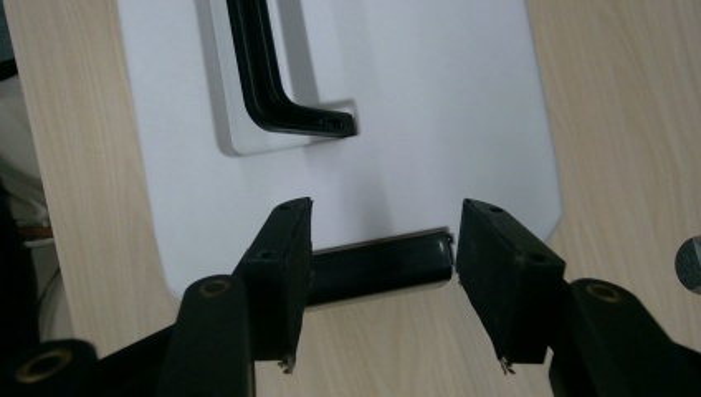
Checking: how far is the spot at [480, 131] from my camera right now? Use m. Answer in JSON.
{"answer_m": 0.151}
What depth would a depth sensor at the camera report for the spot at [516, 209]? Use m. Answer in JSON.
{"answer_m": 0.151}
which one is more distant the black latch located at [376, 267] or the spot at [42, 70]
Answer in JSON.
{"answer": "spot at [42, 70]"}
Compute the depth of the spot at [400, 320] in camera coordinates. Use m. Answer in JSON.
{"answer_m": 0.293}
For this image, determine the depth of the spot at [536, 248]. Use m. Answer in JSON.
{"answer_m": 0.075}
